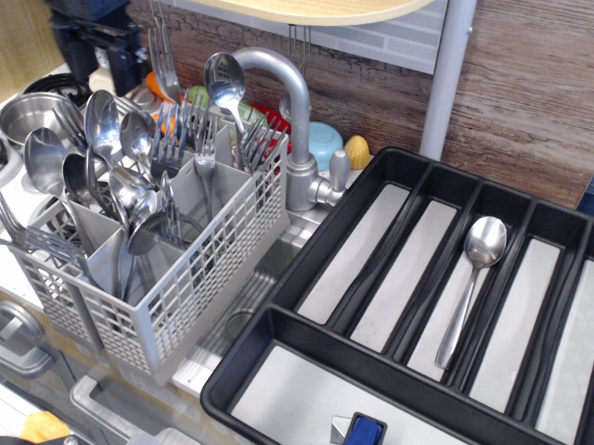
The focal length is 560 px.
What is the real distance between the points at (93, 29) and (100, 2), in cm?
3.4
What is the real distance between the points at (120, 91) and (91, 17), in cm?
6.4
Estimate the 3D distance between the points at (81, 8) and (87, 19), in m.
0.009
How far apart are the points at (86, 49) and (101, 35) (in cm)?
4.5
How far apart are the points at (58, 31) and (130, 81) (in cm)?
7.0
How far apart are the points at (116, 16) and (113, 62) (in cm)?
3.7
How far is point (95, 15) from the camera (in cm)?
45.3
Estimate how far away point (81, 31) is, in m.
0.479
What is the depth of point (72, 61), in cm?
50.2
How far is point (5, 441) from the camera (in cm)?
25.3
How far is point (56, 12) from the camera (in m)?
0.487
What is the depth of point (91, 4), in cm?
44.6
